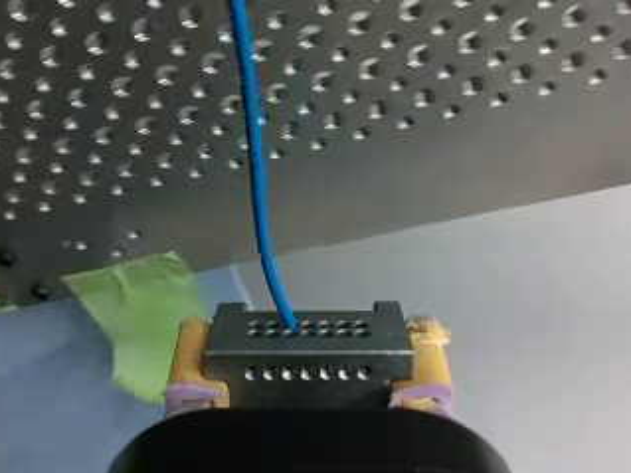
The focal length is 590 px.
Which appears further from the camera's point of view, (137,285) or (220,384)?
(137,285)

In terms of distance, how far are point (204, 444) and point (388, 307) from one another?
0.060 meters

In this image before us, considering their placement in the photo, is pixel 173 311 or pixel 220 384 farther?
pixel 173 311

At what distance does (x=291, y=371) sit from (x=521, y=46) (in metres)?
0.185

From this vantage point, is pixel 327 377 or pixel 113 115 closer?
pixel 327 377

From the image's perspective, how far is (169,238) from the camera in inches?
12.35

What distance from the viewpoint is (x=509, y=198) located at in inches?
11.91

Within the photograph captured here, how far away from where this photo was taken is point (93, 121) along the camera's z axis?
26.0cm

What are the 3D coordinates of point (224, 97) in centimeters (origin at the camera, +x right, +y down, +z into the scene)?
(-3.9, -5.9, 25.4)

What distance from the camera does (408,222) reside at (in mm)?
312

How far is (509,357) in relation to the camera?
42.8 centimetres

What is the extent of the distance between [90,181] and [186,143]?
0.180 ft

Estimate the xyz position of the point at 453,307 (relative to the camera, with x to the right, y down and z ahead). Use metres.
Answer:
(0.089, 0.046, 0.382)

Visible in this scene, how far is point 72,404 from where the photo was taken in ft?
1.441

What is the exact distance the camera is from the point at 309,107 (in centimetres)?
26.2

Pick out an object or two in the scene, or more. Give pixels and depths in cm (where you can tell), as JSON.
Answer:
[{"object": "perforated table", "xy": [473, 119], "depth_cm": 26.7}, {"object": "black connector block", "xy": [307, 363], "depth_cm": 11.3}, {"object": "blue cable", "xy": [256, 149]}]

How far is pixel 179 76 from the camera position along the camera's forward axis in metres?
0.246

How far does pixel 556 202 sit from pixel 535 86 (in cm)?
8.2
